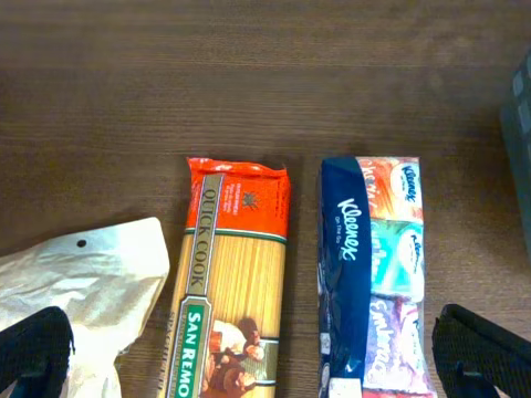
| sideways move to the orange spaghetti pack at (x=219, y=364) (metres) | 0.029 to the left |
| jaw tip to the plain white pouch distance (metres) | 0.237 |
| distance camera to the orange spaghetti pack at (x=219, y=364) (metres) | 0.250 |
| the orange spaghetti pack at (x=219, y=364) above/below tool axis (wrist cam) (metres) | 0.141 down |
